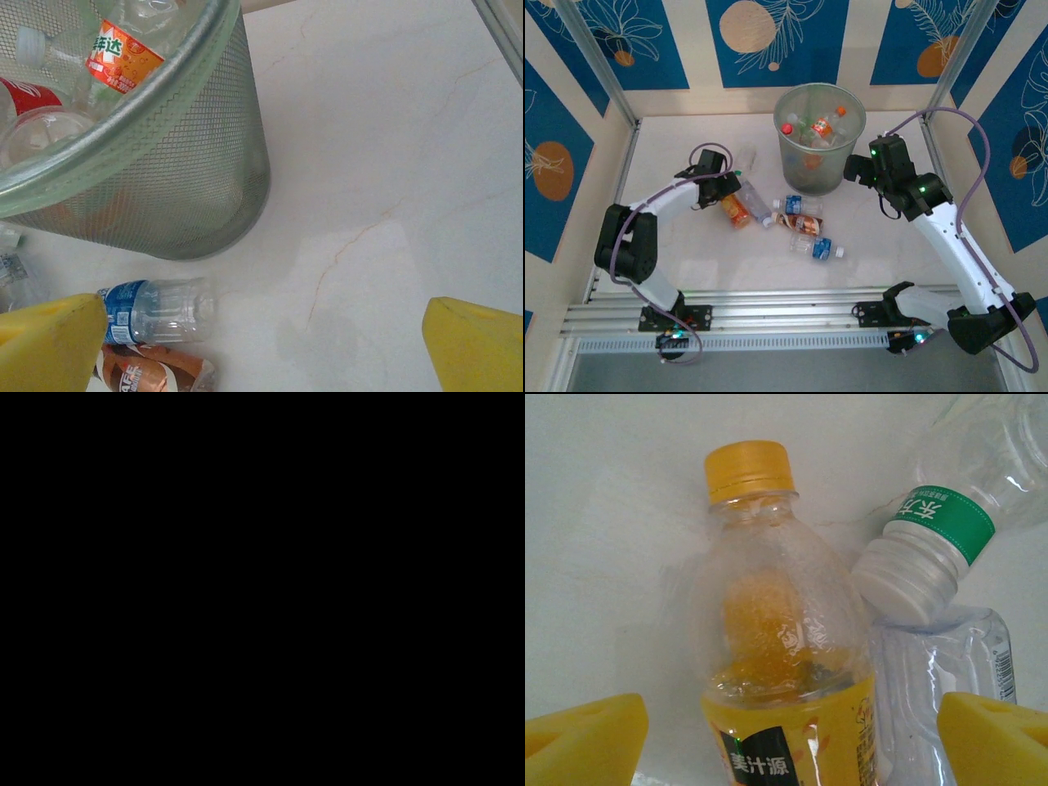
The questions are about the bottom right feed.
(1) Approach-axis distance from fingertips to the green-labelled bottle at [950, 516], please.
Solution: 5.2 centimetres
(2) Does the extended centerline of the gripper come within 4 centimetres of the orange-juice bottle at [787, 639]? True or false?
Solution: true
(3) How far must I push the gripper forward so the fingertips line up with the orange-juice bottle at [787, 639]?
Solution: 1.3 centimetres
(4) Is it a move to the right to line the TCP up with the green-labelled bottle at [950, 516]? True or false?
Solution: true
